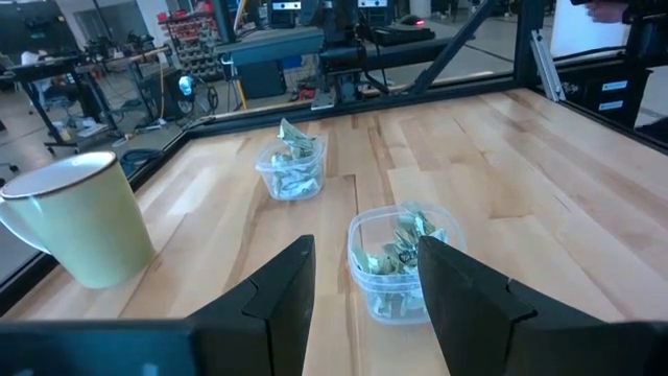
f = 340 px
In this picture, the cream cup located at (77, 218) is left of the gripper or right?
Answer: left
How far forward, along the gripper's axis, is the cream cup located at (77, 218) from the tips of the jaws (cm)? No need to be exact. Leave out the unit.
Answer: 16
